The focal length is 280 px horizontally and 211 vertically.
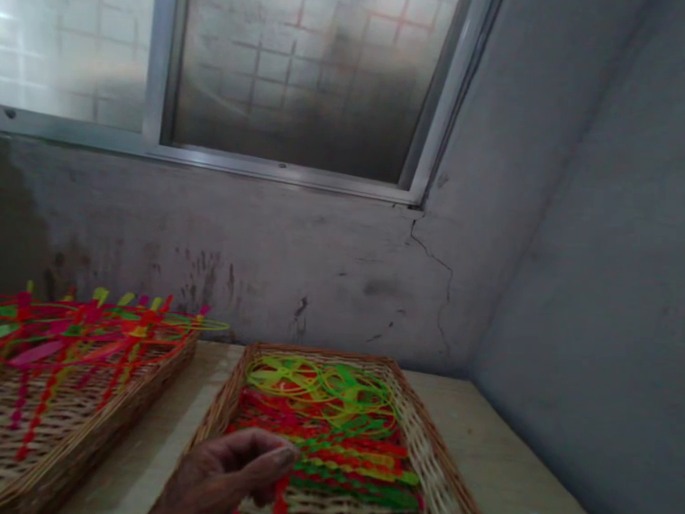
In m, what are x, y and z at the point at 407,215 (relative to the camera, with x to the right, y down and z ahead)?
(0.151, -0.128, 0.682)

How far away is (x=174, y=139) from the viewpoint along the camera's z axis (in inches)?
28.43

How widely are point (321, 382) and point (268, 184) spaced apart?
1.808 feet

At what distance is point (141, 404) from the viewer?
15.68 inches

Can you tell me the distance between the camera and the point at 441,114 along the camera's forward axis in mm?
704

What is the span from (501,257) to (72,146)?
3.390 ft

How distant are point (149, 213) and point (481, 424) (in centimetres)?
91.9

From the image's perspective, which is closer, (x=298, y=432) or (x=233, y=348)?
(x=298, y=432)

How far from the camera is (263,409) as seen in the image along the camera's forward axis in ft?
1.460

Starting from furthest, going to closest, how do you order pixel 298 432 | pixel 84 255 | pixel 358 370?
pixel 84 255, pixel 358 370, pixel 298 432

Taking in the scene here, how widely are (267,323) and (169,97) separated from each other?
0.732 metres

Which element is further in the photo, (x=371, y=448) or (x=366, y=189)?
(x=366, y=189)

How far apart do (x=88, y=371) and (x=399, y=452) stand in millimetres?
554

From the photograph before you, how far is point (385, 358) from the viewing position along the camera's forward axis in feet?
1.948

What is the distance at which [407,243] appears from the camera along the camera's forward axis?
69.9 cm

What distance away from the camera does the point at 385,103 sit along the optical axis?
73.9 centimetres

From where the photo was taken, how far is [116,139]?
625mm

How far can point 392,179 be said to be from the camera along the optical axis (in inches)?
30.79

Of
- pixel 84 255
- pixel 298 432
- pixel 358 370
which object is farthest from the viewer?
pixel 84 255

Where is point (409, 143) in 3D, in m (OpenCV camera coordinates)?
(0.171, -0.386, 0.762)

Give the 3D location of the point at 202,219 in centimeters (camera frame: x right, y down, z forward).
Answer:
(-31.9, -11.3, 63.7)

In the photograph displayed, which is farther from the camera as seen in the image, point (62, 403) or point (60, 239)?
point (60, 239)

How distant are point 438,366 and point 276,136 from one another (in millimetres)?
926
